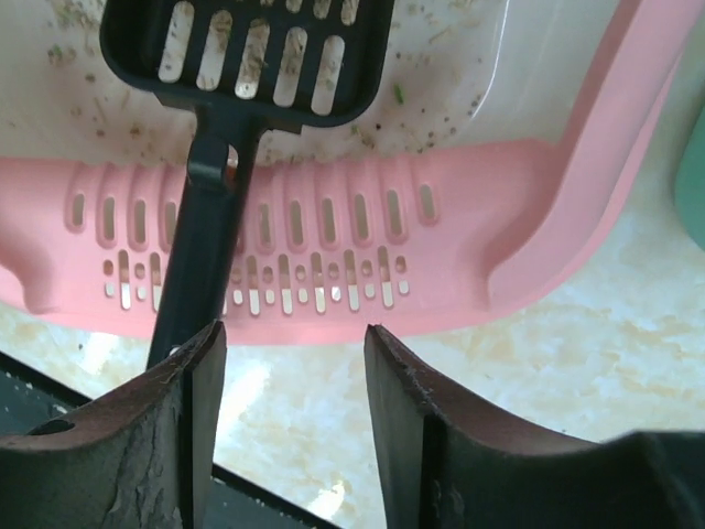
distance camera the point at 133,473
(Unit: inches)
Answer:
About 2.6in
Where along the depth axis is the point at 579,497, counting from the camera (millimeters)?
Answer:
About 45mm
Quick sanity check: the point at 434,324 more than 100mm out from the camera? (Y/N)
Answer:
Y
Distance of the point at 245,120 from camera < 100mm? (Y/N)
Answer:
N
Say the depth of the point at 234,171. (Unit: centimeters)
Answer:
About 16.2cm
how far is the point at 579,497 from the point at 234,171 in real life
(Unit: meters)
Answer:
About 0.142m
